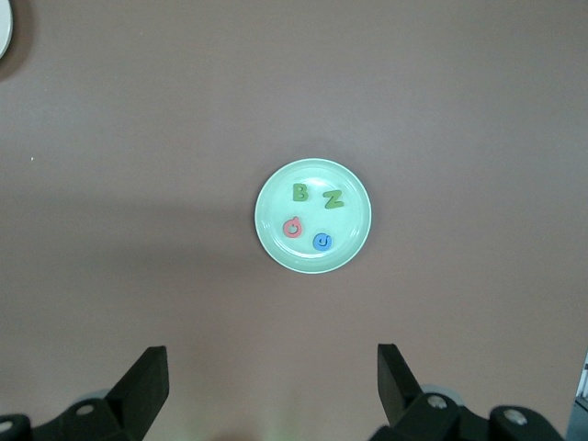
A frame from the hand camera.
From where the picture was taken, the green letter at 335,193 is about 0.621 meters away.
From the image, the width of the pale mint green plate is estimated at 0.199 meters.
The segment joining the green letter at 335,193 and the pale mint green plate at 313,209 has a length of 0.047 meters.
